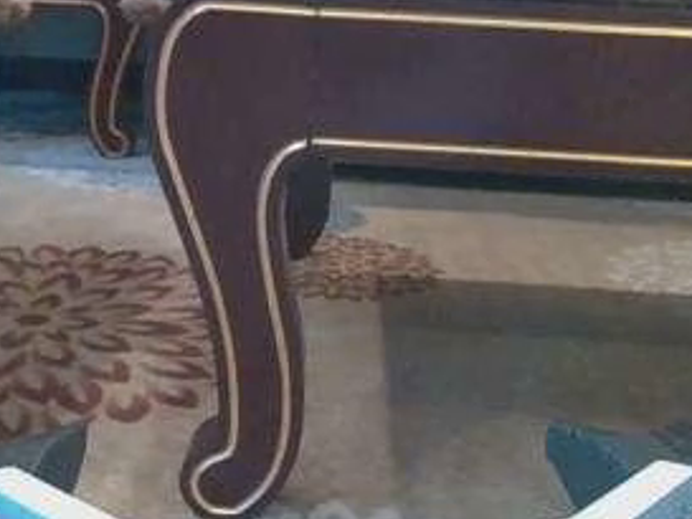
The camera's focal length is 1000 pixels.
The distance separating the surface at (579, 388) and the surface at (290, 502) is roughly 40cm.
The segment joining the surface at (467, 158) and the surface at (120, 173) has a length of 126cm.
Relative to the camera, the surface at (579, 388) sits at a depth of 110cm.
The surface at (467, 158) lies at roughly 72cm from the camera.
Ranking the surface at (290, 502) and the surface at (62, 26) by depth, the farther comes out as the surface at (62, 26).
